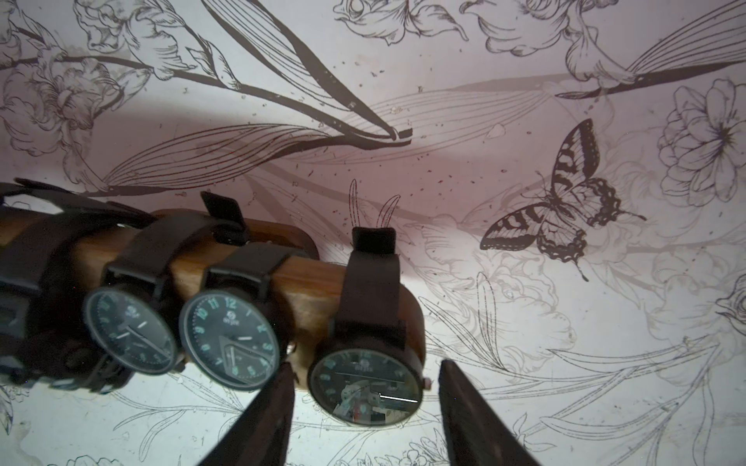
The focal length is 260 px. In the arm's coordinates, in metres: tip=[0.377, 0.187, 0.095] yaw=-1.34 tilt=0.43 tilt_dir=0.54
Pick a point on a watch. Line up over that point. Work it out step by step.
Watch: pixel (365, 388)
Spot straight below the gripper: (368, 378)
Gap right in the image ≈ 0.000 m
Gap up in the image ≈ -0.001 m
Image right, in the arm's axes = (cos(yaw), sin(yaw)) = (cos(-1.34), sin(-1.34)) = (0.229, -0.973)
Image up, in the arm's axes = (-sin(yaw), cos(yaw)) = (0.973, 0.229)
Move = gap right × image right + gap up × image up = 0.000 × (0.229, -0.973) + (-0.001) × (0.973, 0.229) = (-0.001, 0.000) m
Target = tip + move = (0.377, 0.187) + (-0.001, 0.000) = (0.376, 0.187) m
Distance to move = √((-0.001)² + 0.000²) = 0.001 m
Lined up to begin with (within 0.02 m)? 0.001 < 0.02, so yes
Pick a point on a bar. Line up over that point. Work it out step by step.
Bar: pixel (305, 282)
Spot straight below the gripper: (368, 378)
Gap right in the image ≈ -0.022 m
Gap up in the image ≈ 0.033 m
Image right, in the arm's axes = (cos(yaw), sin(yaw)) = (cos(-1.34), sin(-1.34)) = (0.229, -0.973)
Image up, in the arm's axes = (-sin(yaw), cos(yaw)) = (0.973, 0.229)
Move = gap right × image right + gap up × image up = -0.022 × (0.229, -0.973) + 0.033 × (0.973, 0.229) = (0.027, 0.029) m
Target = tip + move = (0.377, 0.187) + (0.027, 0.029) = (0.404, 0.216) m
Distance to move = √(0.027² + 0.029²) = 0.040 m
Lined up to begin with (within 0.02 m)? 0.040 ≥ 0.02, so no
